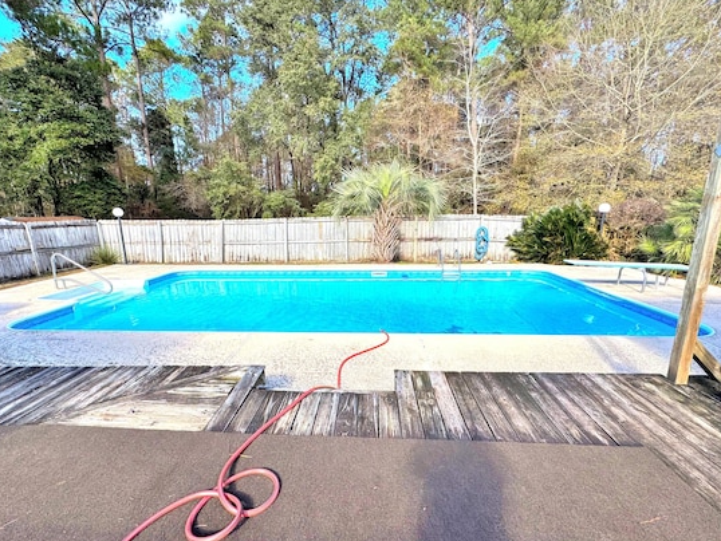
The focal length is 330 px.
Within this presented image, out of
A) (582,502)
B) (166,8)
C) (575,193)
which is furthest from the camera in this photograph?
(166,8)

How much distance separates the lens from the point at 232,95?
18.6 meters

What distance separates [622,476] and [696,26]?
13.0 metres

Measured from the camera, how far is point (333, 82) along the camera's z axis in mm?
14614

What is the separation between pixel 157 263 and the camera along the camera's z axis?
10278mm

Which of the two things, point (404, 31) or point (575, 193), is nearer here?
point (575, 193)

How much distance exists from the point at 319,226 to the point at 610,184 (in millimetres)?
8958

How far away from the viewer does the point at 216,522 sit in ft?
4.16

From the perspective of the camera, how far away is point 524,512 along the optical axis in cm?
135

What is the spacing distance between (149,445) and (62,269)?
966 cm

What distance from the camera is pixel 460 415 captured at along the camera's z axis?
1997 mm

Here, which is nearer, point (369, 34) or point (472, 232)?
point (472, 232)

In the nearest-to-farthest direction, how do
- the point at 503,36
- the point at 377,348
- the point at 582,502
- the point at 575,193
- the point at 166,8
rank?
the point at 582,502 → the point at 377,348 → the point at 575,193 → the point at 503,36 → the point at 166,8

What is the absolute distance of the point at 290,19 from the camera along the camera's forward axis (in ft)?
47.9

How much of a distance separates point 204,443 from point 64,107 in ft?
49.9

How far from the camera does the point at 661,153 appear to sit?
10275 mm

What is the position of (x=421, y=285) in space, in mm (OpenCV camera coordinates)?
(1421, 388, 7924)

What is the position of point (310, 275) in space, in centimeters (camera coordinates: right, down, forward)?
(-136, 15, 879)

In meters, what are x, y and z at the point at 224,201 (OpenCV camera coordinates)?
(-5.57, -2.77, 13.43)

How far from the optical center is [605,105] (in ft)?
34.1

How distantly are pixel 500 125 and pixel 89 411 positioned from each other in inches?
593

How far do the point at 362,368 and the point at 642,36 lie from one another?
12411 millimetres

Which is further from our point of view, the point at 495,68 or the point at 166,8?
the point at 166,8
